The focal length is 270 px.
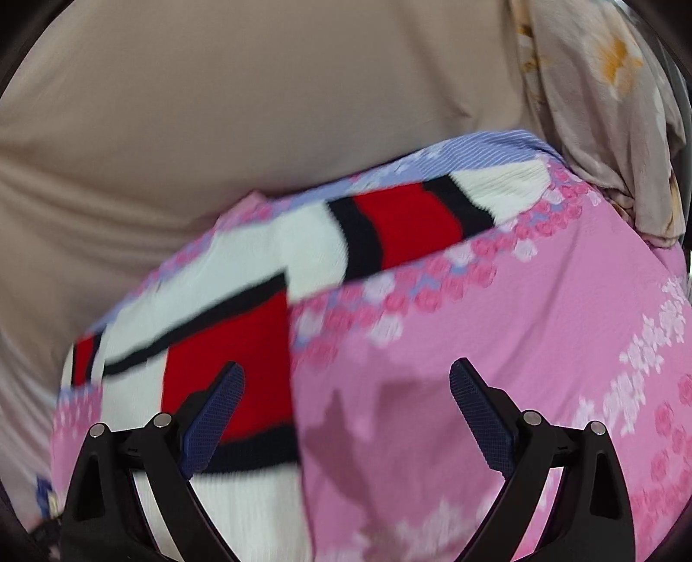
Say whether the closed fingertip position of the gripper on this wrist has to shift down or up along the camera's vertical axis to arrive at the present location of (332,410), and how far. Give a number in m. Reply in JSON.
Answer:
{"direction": "down", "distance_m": 0.063}

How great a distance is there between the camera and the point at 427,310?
24.1 cm

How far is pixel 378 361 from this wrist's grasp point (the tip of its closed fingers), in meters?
0.103

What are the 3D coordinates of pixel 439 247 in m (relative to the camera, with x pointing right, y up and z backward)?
(0.099, 0.048, -0.276)

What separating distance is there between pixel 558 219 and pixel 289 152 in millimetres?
405

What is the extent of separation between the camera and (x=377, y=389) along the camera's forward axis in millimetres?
209

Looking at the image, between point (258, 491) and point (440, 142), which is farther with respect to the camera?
point (440, 142)

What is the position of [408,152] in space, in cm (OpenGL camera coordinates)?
(10.5, 24.2, -41.1)

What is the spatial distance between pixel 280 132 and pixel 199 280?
0.867 feet

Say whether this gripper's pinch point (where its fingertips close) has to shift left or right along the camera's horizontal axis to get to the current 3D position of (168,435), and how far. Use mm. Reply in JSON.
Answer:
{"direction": "left", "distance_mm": 55}

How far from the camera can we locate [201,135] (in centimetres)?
32.1

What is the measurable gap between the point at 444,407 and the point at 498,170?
1.028 feet

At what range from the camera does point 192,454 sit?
6.1 cm

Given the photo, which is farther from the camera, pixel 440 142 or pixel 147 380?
pixel 440 142

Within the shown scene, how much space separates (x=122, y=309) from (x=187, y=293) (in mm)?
254

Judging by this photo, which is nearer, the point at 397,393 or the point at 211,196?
the point at 397,393

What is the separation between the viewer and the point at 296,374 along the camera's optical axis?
0.243 meters

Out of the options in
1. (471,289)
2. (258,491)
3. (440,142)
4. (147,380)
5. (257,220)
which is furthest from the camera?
(257,220)

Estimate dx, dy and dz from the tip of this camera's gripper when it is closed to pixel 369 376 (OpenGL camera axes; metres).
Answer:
(0.017, -0.035, -0.091)

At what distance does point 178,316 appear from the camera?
346 millimetres

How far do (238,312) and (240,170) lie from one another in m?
0.250

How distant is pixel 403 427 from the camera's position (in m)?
0.182

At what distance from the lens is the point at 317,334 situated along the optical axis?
0.868 ft

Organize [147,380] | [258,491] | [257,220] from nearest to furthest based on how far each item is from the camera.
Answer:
[258,491] < [147,380] < [257,220]

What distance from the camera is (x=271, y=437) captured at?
20.0cm

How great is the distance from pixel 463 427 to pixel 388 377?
2.98 inches

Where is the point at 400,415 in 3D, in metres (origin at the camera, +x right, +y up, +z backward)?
(0.041, -0.096, -0.189)
